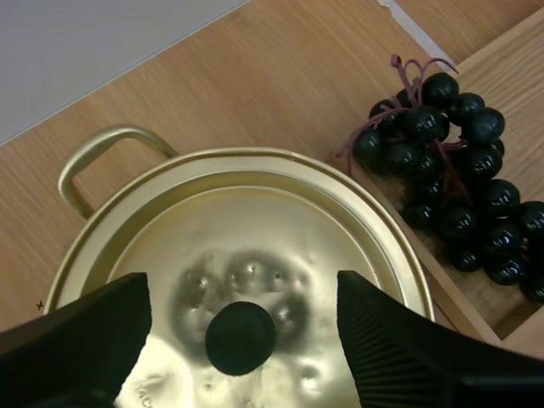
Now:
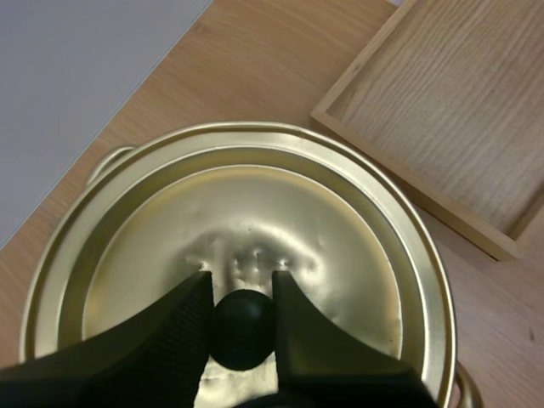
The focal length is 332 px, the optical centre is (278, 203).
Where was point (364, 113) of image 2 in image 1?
hidden
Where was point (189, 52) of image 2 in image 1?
[220, 39]
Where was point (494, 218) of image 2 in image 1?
[483, 309]
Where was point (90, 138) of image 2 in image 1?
[80, 95]
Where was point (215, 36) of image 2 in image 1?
[252, 32]
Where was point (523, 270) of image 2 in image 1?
hidden
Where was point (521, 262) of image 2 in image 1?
hidden
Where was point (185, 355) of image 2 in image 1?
on the gripper
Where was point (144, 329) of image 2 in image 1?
on the gripper
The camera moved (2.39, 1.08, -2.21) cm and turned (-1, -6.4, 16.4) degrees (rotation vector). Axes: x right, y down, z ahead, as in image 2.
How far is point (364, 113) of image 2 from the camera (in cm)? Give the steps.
In image 1: hidden, so can't triangulate
Depth by eye ≈ 24.1 cm
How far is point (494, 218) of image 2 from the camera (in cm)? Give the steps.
In image 1: (483, 309)
Lens distortion: small
Corrected for the turn = (483, 309) rotated by (1, 6.4, -16.4) degrees = (560, 239)
Shift in x = 560 − 494 = 66 px
Pixels from centre = 560 − 278 = 282 px
Depth = (focal length × move right − pixels from centre × move ahead) / shift = (332 × 2.39 − 282 × (-2.21)) / 66 = (793.48 − (-623.22)) / 66 = 1416.7 / 66 = 21.5 cm
